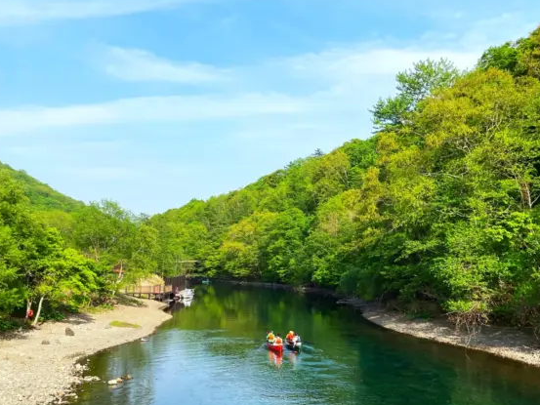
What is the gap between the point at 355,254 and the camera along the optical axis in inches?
2630

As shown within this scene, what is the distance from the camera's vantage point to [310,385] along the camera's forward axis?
96.8 feet

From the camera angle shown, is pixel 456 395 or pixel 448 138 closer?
pixel 456 395

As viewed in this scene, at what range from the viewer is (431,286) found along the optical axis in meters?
48.5

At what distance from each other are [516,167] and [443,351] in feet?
46.8

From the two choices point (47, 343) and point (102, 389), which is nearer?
point (102, 389)

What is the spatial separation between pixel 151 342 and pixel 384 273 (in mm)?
24254

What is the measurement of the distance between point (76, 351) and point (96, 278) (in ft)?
50.5

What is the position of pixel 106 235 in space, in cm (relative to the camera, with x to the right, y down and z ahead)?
(-1952, 396, 6110)

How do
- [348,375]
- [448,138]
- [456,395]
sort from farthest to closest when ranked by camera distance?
[448,138]
[348,375]
[456,395]

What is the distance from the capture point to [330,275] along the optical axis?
7797 centimetres

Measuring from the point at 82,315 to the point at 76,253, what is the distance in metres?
7.44

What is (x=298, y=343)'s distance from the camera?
3861 centimetres

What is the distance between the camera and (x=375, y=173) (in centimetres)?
6557

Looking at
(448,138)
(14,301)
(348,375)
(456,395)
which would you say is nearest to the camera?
(456,395)

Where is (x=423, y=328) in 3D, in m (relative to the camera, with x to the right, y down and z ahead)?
(13.82, 11.33, 46.40)

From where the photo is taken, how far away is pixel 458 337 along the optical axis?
1616 inches

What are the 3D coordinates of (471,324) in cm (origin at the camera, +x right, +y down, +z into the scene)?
(1644, 996, 4209)

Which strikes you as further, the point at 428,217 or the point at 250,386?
the point at 428,217

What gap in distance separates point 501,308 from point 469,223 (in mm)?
6862

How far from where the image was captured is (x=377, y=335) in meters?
45.5

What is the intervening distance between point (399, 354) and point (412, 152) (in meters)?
22.7

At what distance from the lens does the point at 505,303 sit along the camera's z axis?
37397 mm
